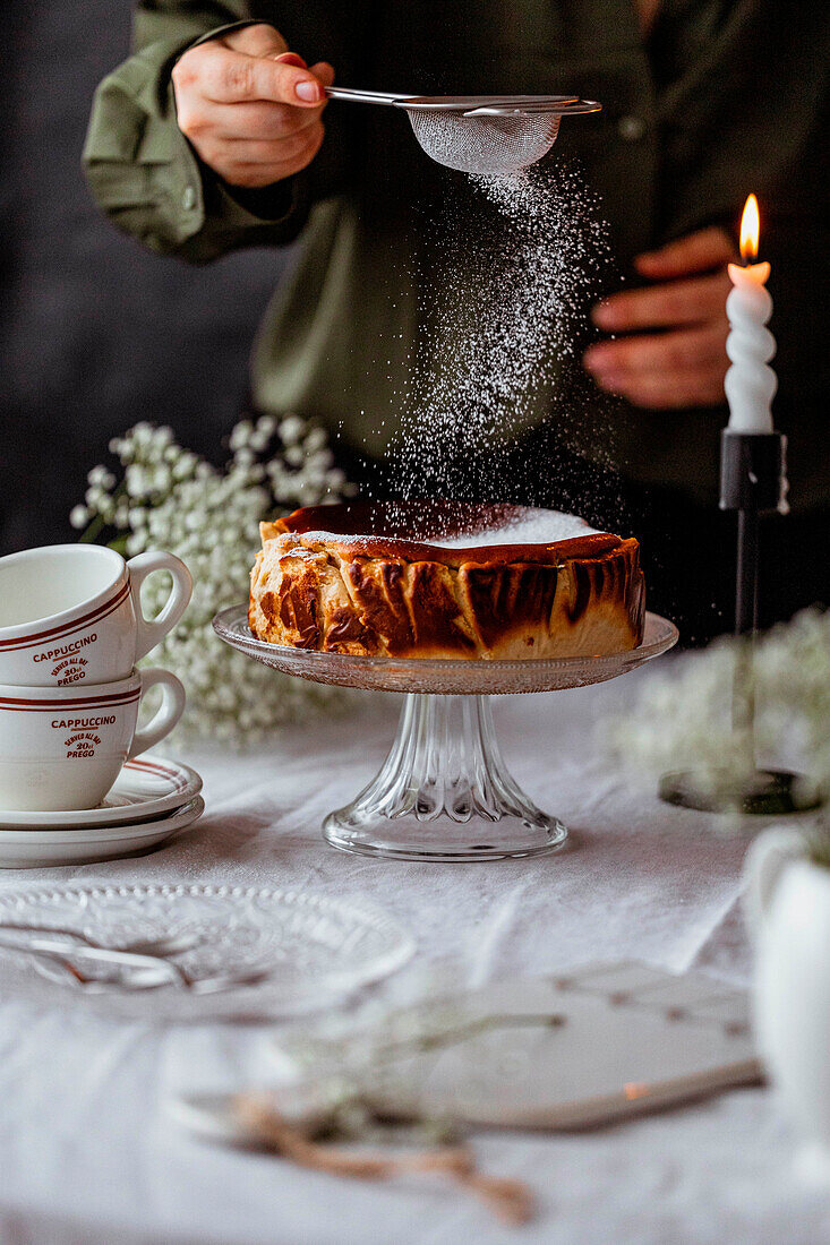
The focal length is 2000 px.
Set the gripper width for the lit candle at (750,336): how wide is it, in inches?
Around 1.0 in, I'd say.
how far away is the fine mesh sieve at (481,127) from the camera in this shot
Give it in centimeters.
About 112.6 cm.
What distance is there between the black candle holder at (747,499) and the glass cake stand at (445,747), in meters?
Just about 0.231 m.
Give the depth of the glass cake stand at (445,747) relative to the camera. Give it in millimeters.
The camera is 1112 mm from the glass cake stand at (445,747).
